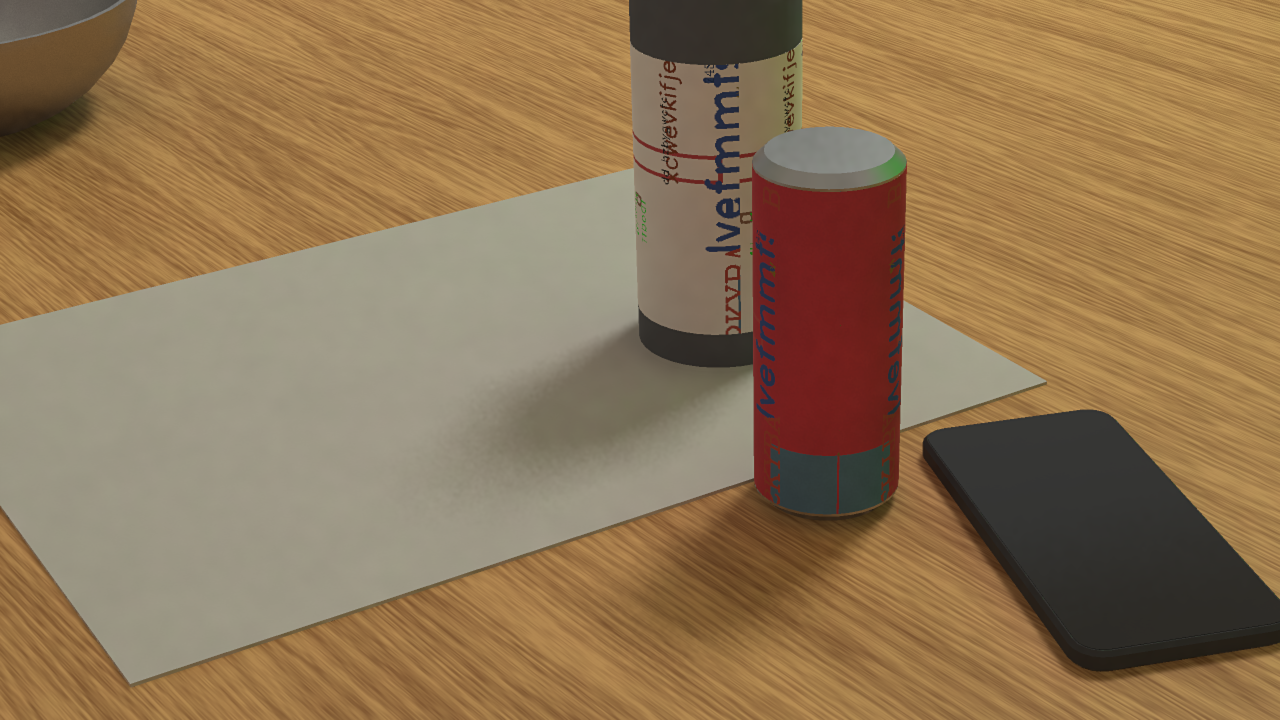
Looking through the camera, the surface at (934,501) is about 82.9 centimetres away.
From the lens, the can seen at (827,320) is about 77.6 centimetres away.
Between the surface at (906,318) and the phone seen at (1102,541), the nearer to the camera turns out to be the phone seen at (1102,541).
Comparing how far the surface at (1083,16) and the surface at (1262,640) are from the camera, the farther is the surface at (1083,16).
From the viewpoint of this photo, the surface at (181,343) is 96.5 centimetres away.
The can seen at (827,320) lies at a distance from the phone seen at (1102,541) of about 12.3 centimetres.
